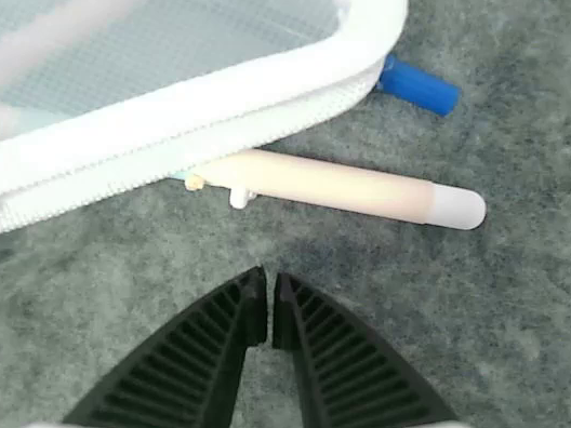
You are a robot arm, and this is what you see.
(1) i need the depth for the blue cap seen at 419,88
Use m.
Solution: 0.14
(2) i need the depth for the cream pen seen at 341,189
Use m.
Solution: 0.13
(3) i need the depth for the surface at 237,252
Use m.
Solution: 0.14
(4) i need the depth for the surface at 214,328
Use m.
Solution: 0.11
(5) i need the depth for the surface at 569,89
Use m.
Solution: 0.14
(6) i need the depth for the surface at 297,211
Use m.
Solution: 0.14
